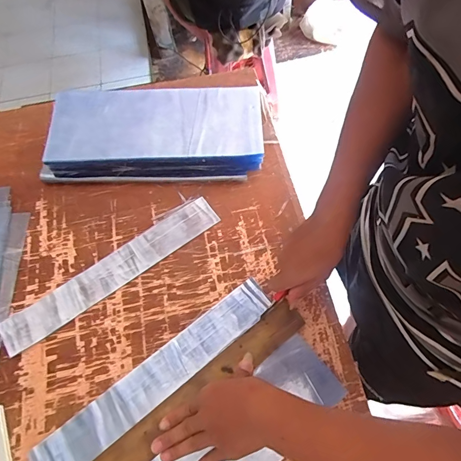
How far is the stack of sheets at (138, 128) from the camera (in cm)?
64.4
